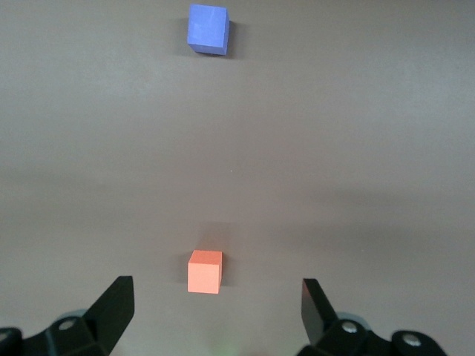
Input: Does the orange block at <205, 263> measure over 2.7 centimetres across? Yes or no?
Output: Yes.
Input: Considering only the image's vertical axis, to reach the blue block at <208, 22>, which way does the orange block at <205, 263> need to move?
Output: Up.
